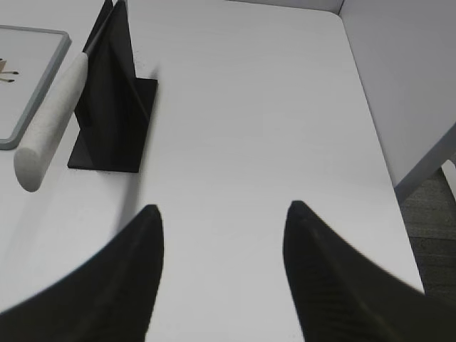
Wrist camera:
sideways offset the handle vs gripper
120 millimeters left
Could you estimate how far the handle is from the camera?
about 248 millimeters
